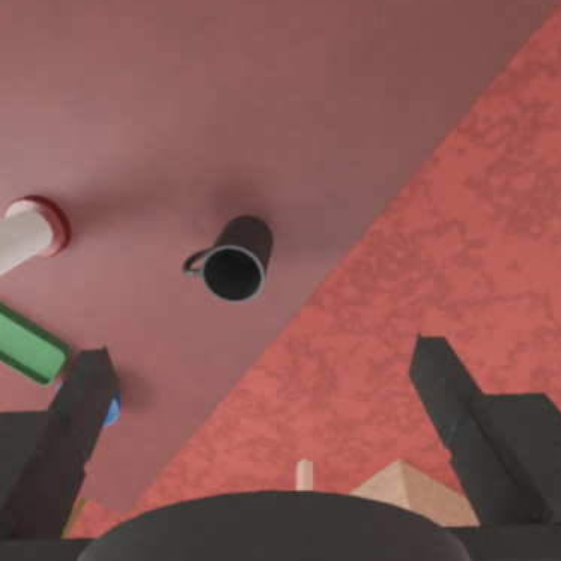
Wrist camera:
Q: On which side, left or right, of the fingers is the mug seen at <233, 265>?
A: Left
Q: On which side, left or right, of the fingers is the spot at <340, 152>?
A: Right
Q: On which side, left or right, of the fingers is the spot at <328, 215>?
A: Right
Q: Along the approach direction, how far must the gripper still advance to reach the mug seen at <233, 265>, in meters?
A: 0.322m
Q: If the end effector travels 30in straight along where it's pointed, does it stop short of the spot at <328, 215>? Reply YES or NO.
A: NO
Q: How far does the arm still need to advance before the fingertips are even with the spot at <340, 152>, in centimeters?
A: 33.2cm
